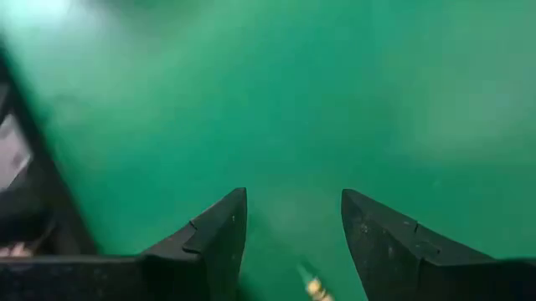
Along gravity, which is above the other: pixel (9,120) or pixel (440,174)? pixel (9,120)
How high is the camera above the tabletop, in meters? 0.166 meters
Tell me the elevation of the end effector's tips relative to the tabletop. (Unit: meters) 0.062 meters
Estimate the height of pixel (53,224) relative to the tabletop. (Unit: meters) 0.020 meters
